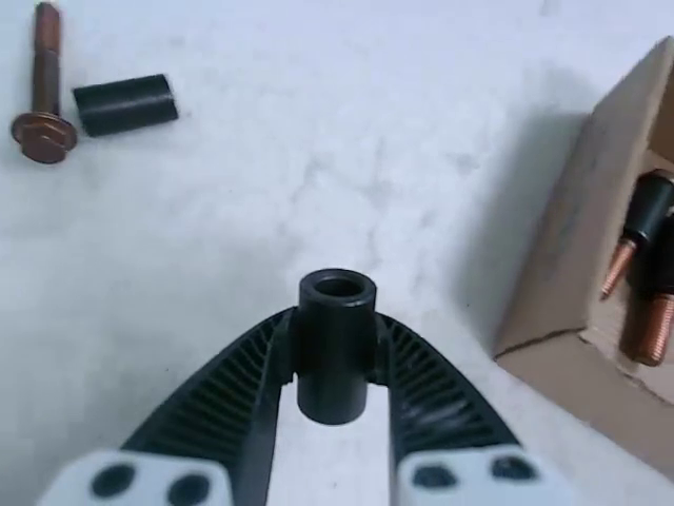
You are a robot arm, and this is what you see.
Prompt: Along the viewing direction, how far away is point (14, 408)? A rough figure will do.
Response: Approximately 14 centimeters

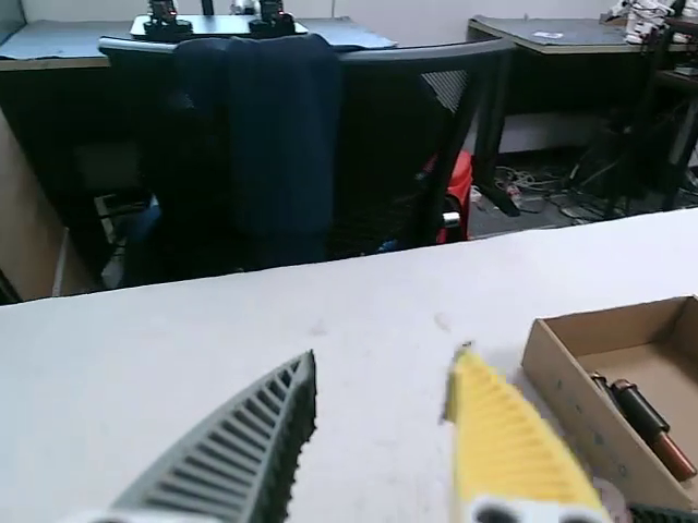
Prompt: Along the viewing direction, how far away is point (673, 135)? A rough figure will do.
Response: Approximately 199 centimeters

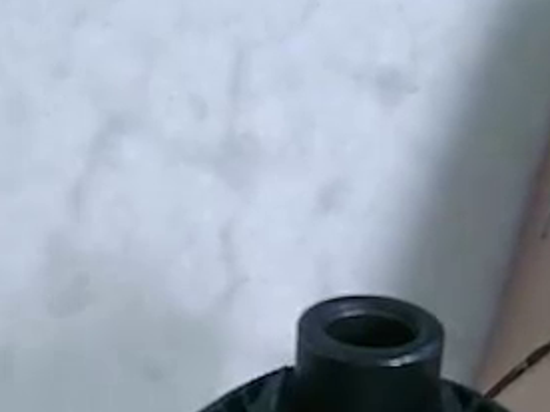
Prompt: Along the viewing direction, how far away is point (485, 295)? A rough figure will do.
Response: Approximately 20 centimeters

